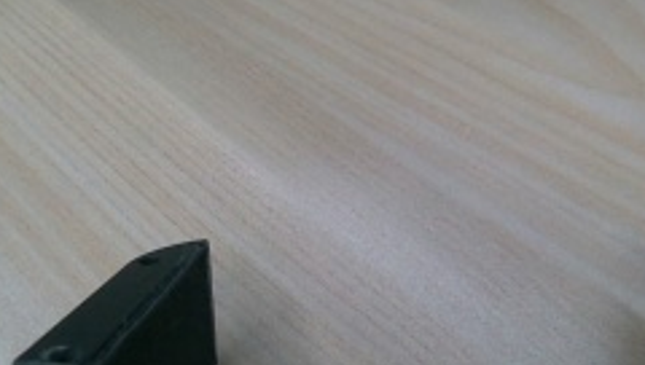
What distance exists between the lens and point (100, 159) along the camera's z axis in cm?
12.9

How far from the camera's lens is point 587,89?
13.0 cm

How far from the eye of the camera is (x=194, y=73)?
14.1 centimetres

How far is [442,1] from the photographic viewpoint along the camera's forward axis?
0.149 m

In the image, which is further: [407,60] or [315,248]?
[407,60]

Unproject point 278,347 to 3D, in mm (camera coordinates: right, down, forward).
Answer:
(-8, 29, 103)

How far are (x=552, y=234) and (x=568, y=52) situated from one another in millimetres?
51

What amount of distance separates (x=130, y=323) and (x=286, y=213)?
5.5 cm

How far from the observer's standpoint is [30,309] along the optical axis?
0.111 metres

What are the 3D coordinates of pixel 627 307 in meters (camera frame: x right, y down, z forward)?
(0.056, 0.023, 0.100)

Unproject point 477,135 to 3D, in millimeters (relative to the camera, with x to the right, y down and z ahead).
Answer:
(34, -10, 125)

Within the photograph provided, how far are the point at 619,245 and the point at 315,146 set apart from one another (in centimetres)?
6.5

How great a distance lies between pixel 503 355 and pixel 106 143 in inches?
3.67

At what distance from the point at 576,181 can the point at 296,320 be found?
6.3 centimetres

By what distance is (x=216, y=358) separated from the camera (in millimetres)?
101

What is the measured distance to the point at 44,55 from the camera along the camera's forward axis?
14.9cm

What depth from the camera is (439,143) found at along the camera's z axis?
12.5 centimetres

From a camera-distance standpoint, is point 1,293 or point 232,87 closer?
point 1,293

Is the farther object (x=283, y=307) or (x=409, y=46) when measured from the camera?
(x=409, y=46)

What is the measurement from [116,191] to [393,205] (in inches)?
2.23

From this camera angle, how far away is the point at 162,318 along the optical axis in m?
0.071
